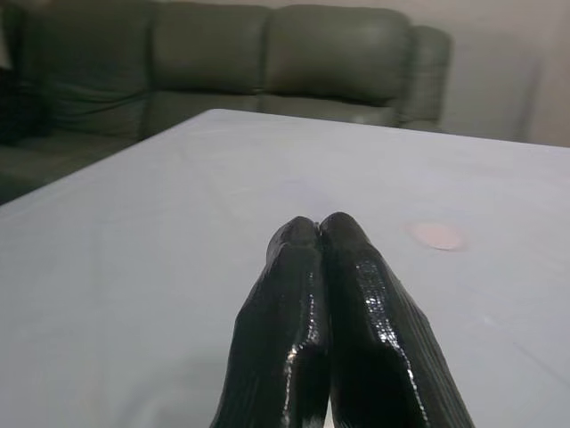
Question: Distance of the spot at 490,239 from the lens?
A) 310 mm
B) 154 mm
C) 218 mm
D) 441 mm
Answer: A) 310 mm

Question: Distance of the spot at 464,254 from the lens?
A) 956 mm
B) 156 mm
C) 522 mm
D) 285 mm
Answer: D) 285 mm

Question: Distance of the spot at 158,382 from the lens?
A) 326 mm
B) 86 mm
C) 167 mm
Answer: C) 167 mm

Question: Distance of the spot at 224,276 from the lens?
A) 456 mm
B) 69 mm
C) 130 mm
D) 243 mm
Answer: D) 243 mm

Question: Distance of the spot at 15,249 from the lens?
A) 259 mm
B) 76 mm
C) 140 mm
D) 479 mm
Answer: A) 259 mm

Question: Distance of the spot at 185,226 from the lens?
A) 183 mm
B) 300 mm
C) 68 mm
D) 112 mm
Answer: B) 300 mm

